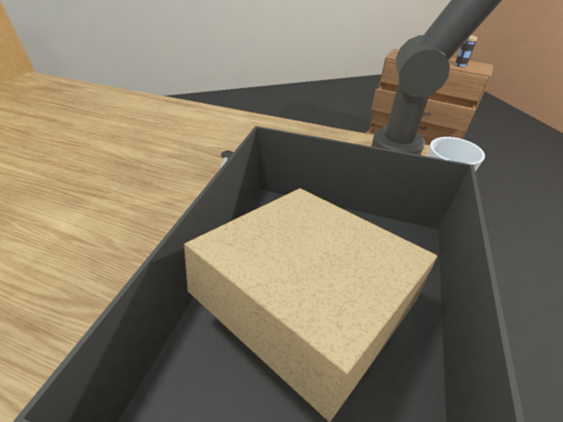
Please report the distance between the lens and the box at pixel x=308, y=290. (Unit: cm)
about 25.4 cm
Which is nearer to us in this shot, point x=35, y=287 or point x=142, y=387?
point x=142, y=387
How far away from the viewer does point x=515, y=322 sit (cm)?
about 140.2 cm
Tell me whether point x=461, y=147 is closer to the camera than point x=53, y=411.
no
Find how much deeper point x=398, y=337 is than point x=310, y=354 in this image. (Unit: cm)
about 14.2 cm
